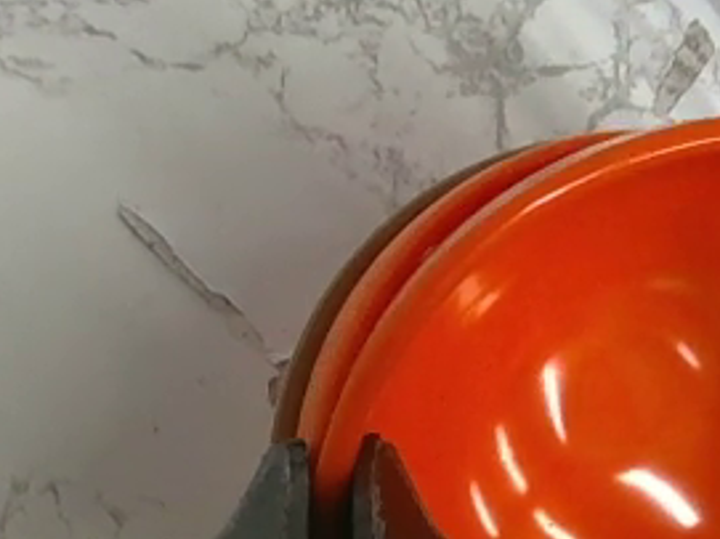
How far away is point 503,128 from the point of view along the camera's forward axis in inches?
10.35

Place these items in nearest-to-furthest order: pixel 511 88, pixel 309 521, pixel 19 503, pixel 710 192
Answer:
pixel 309 521 → pixel 710 192 → pixel 19 503 → pixel 511 88

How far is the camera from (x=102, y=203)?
0.817 ft

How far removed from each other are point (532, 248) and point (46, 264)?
13.1 centimetres

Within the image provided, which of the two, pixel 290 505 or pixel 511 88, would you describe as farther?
pixel 511 88

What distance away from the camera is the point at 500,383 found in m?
0.172

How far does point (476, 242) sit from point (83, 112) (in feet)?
0.494

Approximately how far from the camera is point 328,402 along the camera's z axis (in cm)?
13.9

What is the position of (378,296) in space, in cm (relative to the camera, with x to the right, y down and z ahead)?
(0.2, 0.4, 14.2)

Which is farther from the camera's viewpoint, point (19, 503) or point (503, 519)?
point (19, 503)

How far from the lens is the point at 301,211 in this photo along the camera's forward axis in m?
0.254

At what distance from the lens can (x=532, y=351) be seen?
6.82 inches

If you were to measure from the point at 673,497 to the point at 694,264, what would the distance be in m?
0.042

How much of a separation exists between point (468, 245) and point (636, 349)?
0.062m

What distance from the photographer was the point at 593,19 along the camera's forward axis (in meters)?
0.269

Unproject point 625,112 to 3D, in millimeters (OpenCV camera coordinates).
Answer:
(67, -39, 268)

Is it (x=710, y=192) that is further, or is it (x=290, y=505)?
(x=710, y=192)

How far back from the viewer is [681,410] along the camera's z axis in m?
0.179

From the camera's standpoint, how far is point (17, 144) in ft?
0.815

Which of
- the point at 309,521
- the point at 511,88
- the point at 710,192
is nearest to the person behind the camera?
the point at 309,521

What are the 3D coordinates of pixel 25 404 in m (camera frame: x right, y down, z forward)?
(-0.078, 0.032, 0.241)

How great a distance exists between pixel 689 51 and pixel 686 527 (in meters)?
0.139

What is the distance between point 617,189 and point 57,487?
0.150 metres
